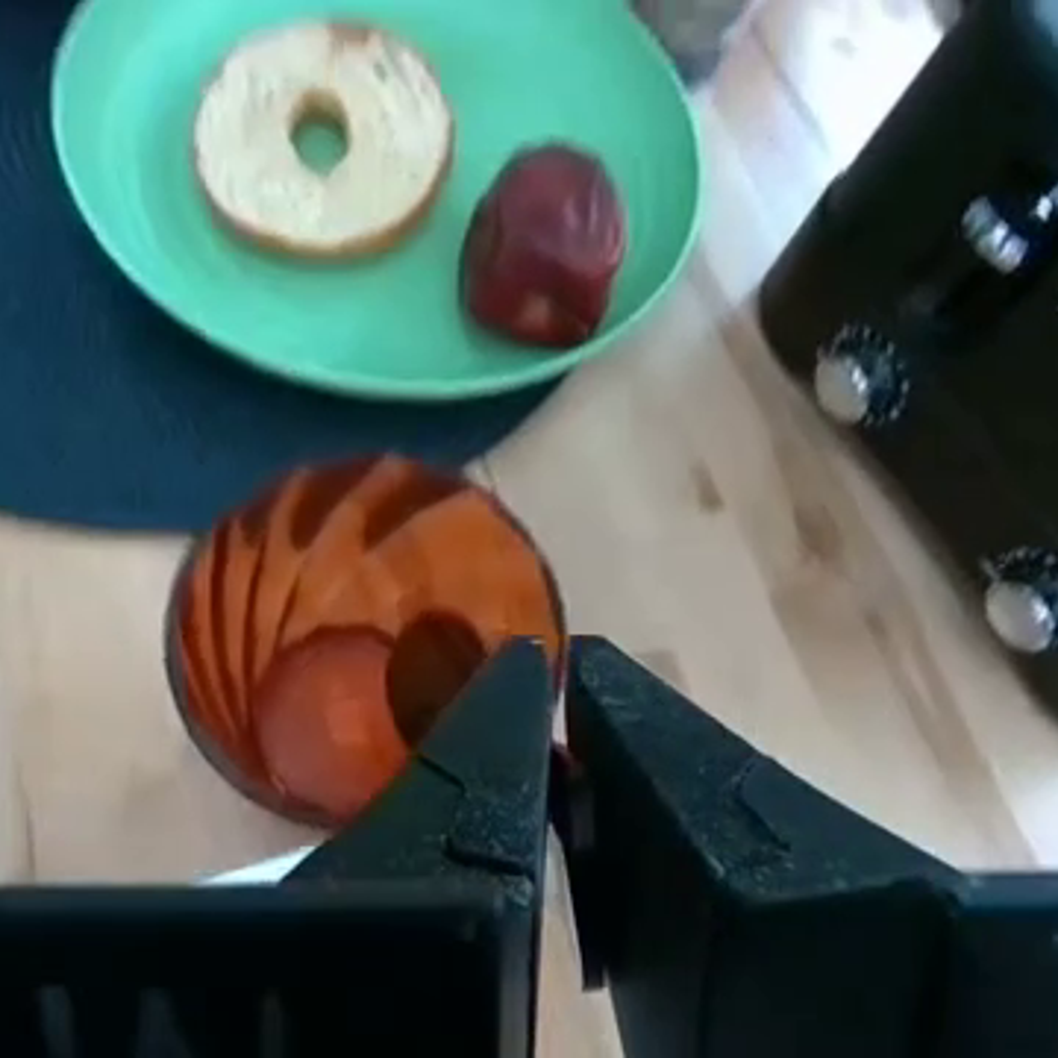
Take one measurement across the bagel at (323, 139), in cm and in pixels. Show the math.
True size ≈ 9.9 cm
Edge pixels: (195, 139), (451, 139)
Size in pixels = 451 − 195 = 256 px
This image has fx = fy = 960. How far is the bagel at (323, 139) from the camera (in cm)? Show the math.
Distance = focal length × true size / size in pixels = 960 × 9.9 / 256 = 37.1 cm
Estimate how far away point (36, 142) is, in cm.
38.2
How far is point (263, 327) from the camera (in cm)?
35.7
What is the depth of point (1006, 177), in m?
0.29
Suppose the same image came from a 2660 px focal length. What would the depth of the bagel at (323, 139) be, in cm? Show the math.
Distance = focal length × true size / size in pixels = 2660 × 9.9 / 256 = 102.9 cm
